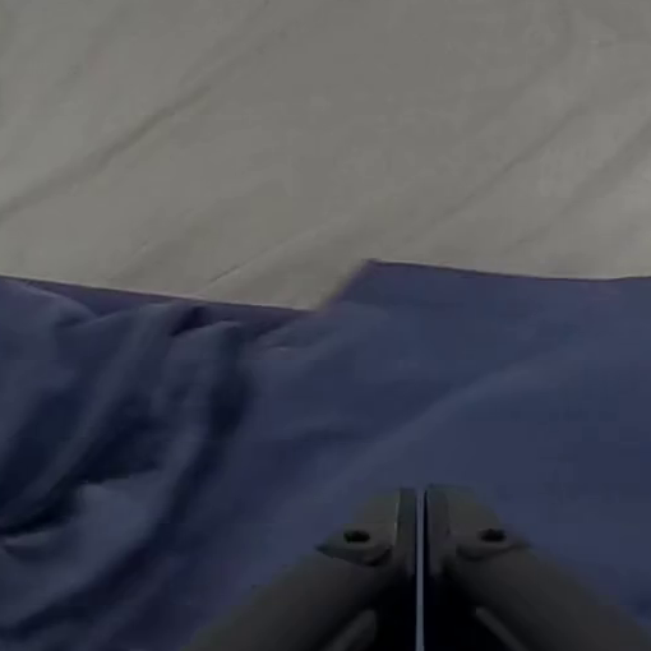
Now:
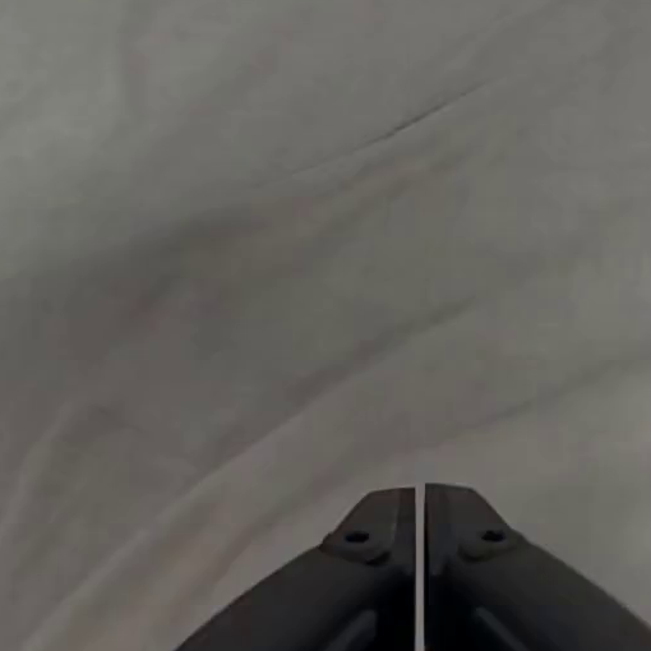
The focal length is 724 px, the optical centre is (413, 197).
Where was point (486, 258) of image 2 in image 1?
[226, 169]
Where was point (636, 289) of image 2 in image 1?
[331, 170]
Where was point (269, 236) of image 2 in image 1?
[82, 185]
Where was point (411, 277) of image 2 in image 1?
[172, 192]
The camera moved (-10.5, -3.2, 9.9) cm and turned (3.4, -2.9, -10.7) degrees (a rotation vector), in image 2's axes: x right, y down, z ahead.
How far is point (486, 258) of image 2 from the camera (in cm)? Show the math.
Match in image 1: (226, 169)
Lens distortion: small
Without the rotation = (226, 169) rotated by (-3.4, 2.9, 10.7) degrees = (269, 181)
Parallax in x = 269 - 486 = -217 px
Pixels from centre = 269 - 413 = -144 px
Depth = (focal length * move right - pixels from centre * move ahead) / parallax = (724 * (-10.5) - (-144) * 9.9) / (-217) = (-7602 - (-1425.6)) / (-217) = -6176.4 / (-217) = 28.5 cm
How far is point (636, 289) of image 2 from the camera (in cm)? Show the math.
Match in image 1: (331, 170)
Lens distortion: too large to triangulate
Estimated depth: about 26.1 cm
